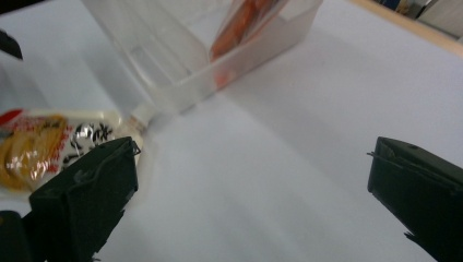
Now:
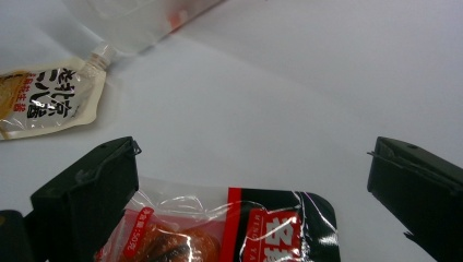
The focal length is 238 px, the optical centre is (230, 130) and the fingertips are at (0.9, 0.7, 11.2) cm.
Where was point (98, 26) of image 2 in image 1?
[146, 88]
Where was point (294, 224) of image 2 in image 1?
out of view
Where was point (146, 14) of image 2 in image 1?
[195, 81]
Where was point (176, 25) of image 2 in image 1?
[222, 84]
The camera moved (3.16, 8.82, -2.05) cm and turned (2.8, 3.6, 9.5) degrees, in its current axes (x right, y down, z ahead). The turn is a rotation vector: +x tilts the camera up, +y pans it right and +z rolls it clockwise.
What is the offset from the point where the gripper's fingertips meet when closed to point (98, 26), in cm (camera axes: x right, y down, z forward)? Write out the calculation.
In image 1: (146, 88)
Lens distortion: small
With the camera's turn undone = (146, 88) rotated by (-2.8, -3.6, -9.5) degrees = (124, 115)
Disparity in y = 115 − 26 = 89 px
Pixels from centre = 115 − 130 = -15 px
Depth = (focal length × move down − pixels from centre × move ahead) ÷ disparity = (238 × 8.82 − (-15) × (-2.05)) ÷ 89 = (2099.16 − 30.75) ÷ 89 = 2068.41 ÷ 89 = 23.2 cm
Right of the camera ≈ -13.0 cm
Down from the camera ≈ -10.3 cm
Offset = (right, down, depth) − fingertips = (-13.0, -10.3, 23.2) − (0.9, 0.7, 11.2) = (-13.9, -11.0, 12.0) cm
Would closing now pinch that exact spot? no
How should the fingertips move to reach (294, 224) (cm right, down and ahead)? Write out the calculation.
In image 1: out of view, so can't triangulate
Depth by eye ≈ 14.3 cm
Right of the camera = (x − centre x) × depth ÷ focal length = (294 − 230) × 14.3 ÷ 238 = 3.8 cm
Down from the camera = (y − centre y) × depth ÷ focal length = (224 − 130) × 14.3 ÷ 238 = 5.6 cm
Offset = (right, down, depth) − fingertips = (3.8, 5.6, 14.3) − (0.9, 0.7, 11.2) = (2.9, 4.9, 3.1) cm
Would closing now pinch that exact spot? no
